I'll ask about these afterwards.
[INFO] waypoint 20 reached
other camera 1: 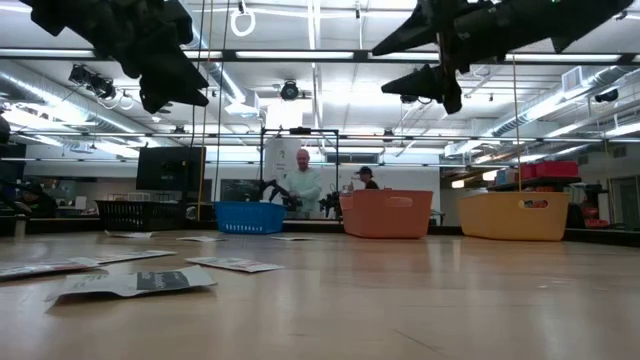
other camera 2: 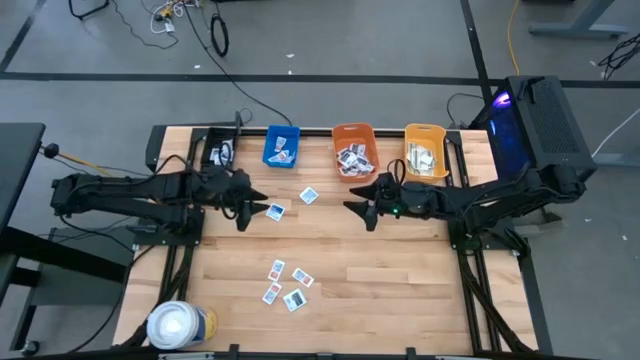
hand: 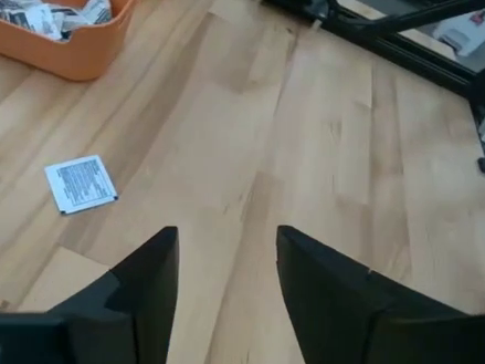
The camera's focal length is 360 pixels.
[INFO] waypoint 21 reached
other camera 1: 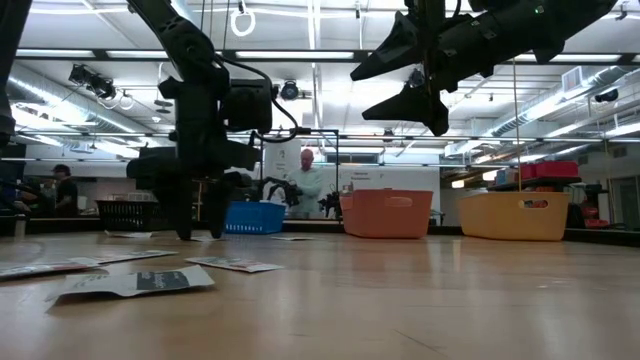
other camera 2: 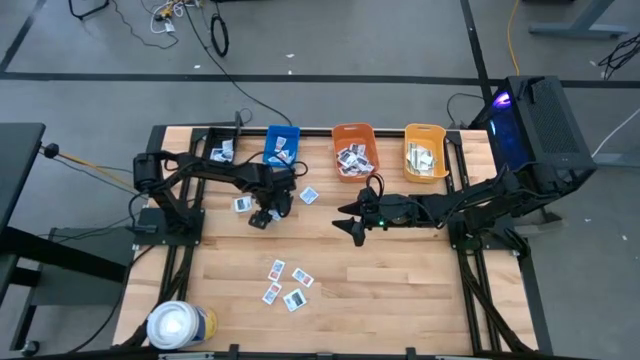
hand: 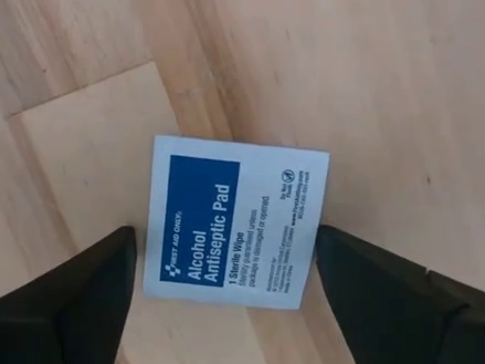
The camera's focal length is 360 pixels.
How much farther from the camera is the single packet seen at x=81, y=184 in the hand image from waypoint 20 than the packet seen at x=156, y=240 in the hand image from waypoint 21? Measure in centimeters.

20.4 cm

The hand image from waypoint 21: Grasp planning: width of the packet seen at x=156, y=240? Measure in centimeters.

Approximately 4.9 cm

